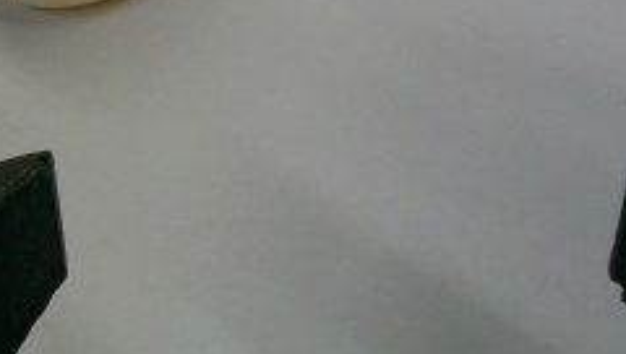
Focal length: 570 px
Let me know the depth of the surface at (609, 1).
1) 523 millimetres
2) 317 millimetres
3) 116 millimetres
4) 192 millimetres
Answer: 4
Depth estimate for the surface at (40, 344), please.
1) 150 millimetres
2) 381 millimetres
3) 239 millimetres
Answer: 1
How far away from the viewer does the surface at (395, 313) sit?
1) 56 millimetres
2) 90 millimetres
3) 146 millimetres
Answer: 3
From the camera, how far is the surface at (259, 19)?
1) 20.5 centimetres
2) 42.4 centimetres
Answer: 1
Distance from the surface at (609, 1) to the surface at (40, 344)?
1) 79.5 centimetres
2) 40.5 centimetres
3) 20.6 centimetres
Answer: 3
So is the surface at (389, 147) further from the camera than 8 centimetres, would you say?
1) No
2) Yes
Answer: 2
